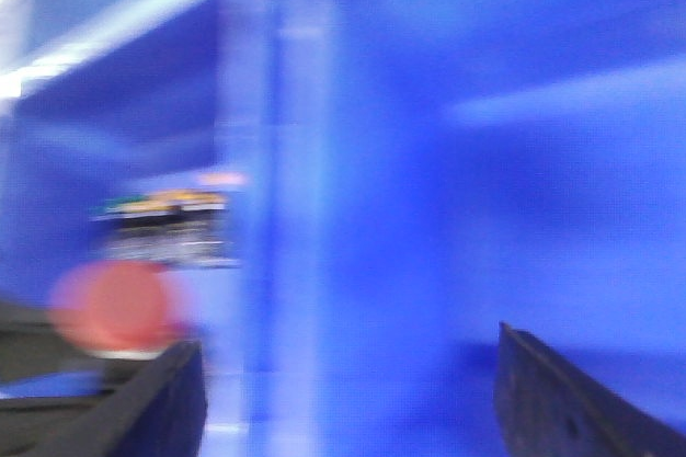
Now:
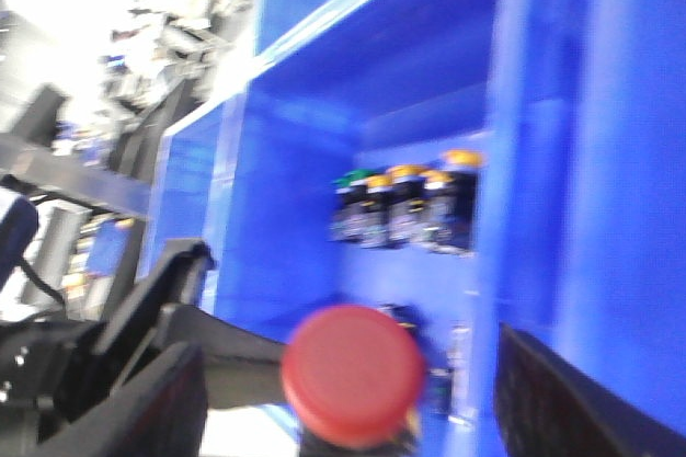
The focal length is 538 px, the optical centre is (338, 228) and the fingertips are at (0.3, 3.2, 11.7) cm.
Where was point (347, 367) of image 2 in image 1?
[124, 300]
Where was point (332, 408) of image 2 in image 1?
[117, 326]
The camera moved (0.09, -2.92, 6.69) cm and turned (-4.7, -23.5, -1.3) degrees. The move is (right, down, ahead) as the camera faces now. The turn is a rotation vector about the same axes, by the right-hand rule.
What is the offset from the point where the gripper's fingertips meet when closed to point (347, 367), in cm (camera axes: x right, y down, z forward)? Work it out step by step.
Same point in image 1: (124, 300)
Lens distortion: small
With the camera's turn undone = (124, 300) rotated by (4.7, 23.5, 1.3) degrees = (355, 249)
Parallax in y = 249 - 367 = -118 px
Pixels from centre = 249 - 228 = 21 px
Depth = (focal length · move down - pixels from centre · move ahead) / parallax = (538 · (-2.92) - 21 · 6.69) / (-118) = (-1570.96 - 140.49) / (-118) = -1711.45 / (-118) = 14.5 cm
Right of the camera = (x - centre x) · depth / focal length = (347 - 338) · 14.5 / 538 = 0.2 cm
Down from the camera = (y - centre y) · depth / focal length = (367 - 228) · 14.5 / 538 = 3.7 cm
Offset = (right, down, depth) - fingertips = (0.2, 3.7, 14.5) - (0.3, 3.2, 11.7) = (-0.1, 0.5, 2.8) cm
Would the fingertips close on that exact spot? no
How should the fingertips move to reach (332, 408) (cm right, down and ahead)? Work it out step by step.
Same point in image 1: (117, 326)
Lens distortion: small
With the camera's turn undone = (117, 326) rotated by (4.7, 23.5, 1.3) degrees = (349, 273)
Parallax in y = 273 - 408 = -135 px
Pixels from centre = 273 - 228 = 45 px
Depth = (focal length · move down - pixels from centre · move ahead) / parallax = (538 · (-2.92) - 45 · 6.69) / (-135) = (-1570.96 - 301.05) / (-135) = -1872.01 / (-135) = 13.9 cm
Right of the camera = (x - centre x) · depth / focal length = (332 - 338) · 13.9 / 538 = -0.2 cm
Down from the camera = (y - centre y) · depth / focal length = (408 - 228) · 13.9 / 538 = 4.7 cm
Offset = (right, down, depth) - fingertips = (-0.2, 4.7, 13.9) - (0.3, 3.2, 11.7) = (-0.5, 1.5, 2.2) cm
Would the fingertips close on that exact spot? no
